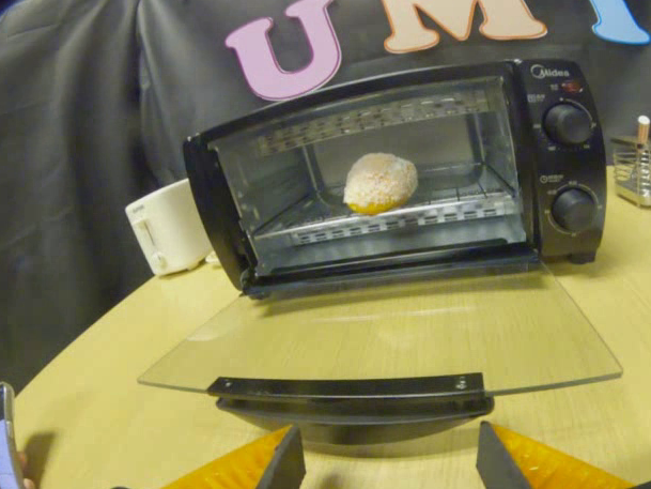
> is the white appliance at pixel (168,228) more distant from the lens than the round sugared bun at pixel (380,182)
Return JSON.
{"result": true}
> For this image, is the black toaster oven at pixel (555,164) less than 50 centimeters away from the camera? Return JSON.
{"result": true}
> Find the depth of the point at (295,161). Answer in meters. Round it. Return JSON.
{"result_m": 0.43}
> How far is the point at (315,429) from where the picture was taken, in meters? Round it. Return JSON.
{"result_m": 0.17}
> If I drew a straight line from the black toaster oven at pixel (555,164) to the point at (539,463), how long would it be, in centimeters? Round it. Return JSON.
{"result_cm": 23}
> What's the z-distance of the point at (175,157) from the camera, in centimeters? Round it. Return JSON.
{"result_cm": 93}
